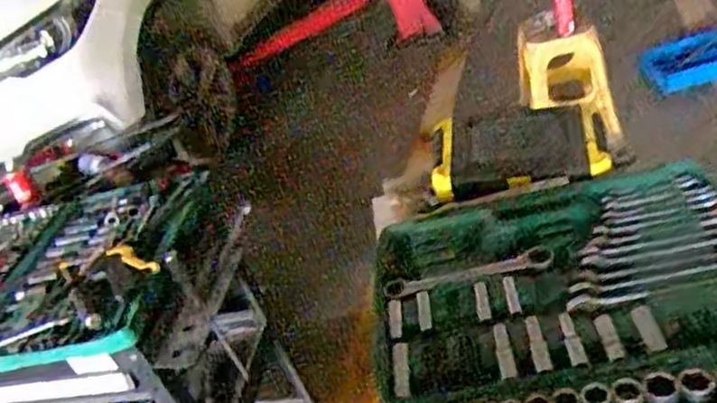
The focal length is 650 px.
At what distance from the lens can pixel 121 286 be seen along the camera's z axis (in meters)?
1.086

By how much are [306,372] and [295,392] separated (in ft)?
0.196

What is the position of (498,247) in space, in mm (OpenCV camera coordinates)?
(181, 59, 846)

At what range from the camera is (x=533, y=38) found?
7.571 feet

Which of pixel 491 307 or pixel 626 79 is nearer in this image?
pixel 491 307

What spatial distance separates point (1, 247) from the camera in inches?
51.11

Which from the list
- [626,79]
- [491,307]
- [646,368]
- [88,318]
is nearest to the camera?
[646,368]

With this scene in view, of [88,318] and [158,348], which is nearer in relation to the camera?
[88,318]

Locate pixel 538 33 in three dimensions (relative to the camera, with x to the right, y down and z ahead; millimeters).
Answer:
(641, -596, 2325)

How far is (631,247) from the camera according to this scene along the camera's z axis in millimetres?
782

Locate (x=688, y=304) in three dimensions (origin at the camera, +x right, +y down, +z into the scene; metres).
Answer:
(0.350, 0.109, 0.694)

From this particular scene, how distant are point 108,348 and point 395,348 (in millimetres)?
471

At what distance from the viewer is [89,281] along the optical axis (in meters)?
1.101

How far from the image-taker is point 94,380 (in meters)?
1.099

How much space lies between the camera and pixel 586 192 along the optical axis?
879 mm

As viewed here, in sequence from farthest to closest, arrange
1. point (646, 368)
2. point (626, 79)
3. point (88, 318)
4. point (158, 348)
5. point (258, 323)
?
point (626, 79)
point (258, 323)
point (158, 348)
point (88, 318)
point (646, 368)

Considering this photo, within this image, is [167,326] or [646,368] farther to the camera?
[167,326]

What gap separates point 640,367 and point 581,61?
184.0 cm

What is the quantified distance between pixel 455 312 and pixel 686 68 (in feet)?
7.025

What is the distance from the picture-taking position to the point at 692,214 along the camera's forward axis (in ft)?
2.616

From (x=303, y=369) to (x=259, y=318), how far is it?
195 mm

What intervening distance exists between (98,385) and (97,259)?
8.39 inches

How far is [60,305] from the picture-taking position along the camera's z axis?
106.3cm
